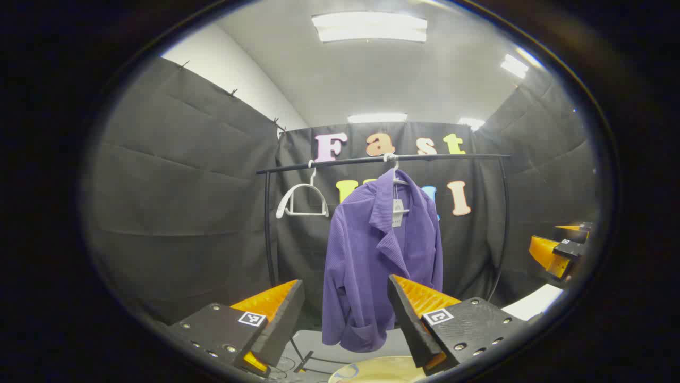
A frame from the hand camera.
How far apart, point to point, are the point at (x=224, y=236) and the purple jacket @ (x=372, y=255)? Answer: Estimated: 88.0 cm.
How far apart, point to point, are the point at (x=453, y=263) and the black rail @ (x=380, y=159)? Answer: Estimated: 110.3 cm.
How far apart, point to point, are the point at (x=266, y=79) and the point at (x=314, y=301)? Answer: Estimated: 285.5 cm.
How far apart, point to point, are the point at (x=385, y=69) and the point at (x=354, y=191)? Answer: Estimated: 220.7 cm.
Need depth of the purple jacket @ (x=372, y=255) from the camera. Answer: Estimated at 40.0 cm.
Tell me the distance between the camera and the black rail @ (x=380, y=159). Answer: Estimated at 50.9 cm.
